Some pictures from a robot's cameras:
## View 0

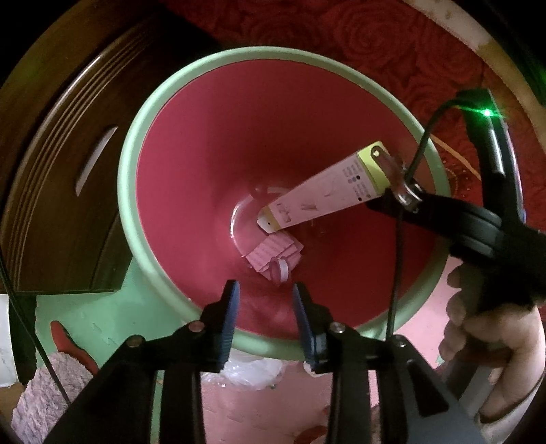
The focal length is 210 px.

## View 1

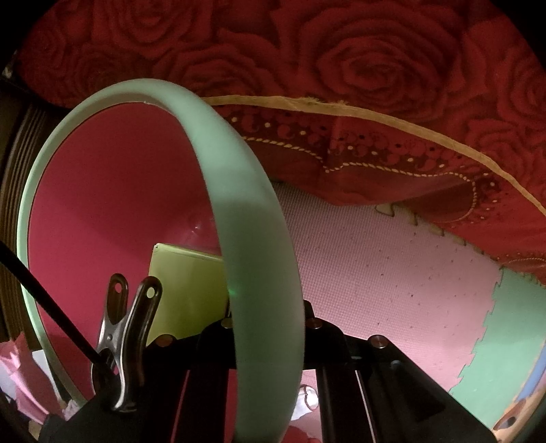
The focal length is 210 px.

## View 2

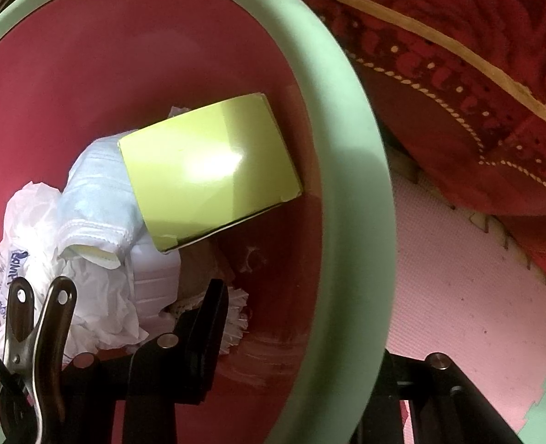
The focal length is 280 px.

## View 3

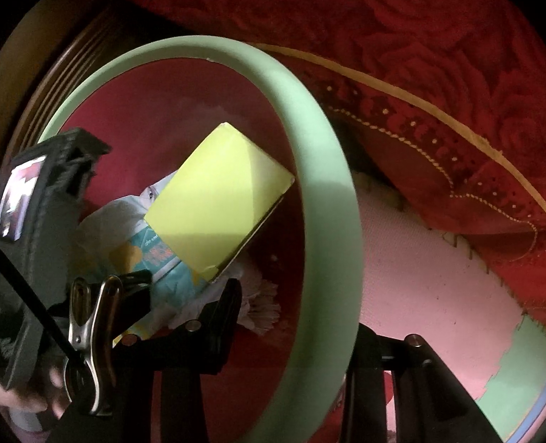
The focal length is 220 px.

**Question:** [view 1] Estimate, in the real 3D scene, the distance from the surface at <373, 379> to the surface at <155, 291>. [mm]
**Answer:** 120mm or so.

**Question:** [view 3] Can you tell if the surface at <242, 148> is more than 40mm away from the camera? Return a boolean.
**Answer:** True

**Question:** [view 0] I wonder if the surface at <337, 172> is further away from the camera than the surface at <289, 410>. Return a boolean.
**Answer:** False

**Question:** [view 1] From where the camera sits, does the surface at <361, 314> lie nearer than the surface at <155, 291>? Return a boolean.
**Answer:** False

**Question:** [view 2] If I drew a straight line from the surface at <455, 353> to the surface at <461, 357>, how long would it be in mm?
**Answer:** About 13mm, straight-line.

